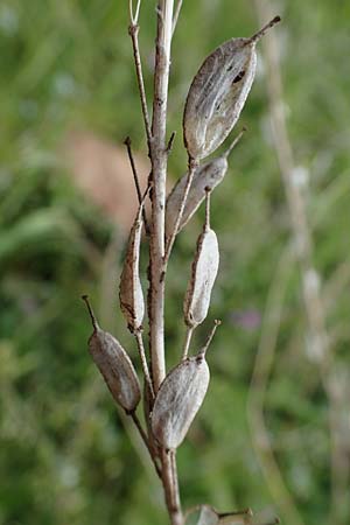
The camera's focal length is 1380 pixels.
To pick up the seed pod at pixel [219, 93], how wide is it across in centimetres? Around 0.4 centimetres, I'd say.
The seed pod at pixel [219, 93], length end to end in centimetres? It comes to about 1.2 centimetres.
how far away is the thin brown stalk at pixel [139, 72] from the camera in this shot
In centimetres, please. About 9.5 centimetres.
Estimate how far from the lens the seed pod at pixel [219, 93] is. In centimetres, please. The camera is 9.7 centimetres from the seed pod at pixel [219, 93].
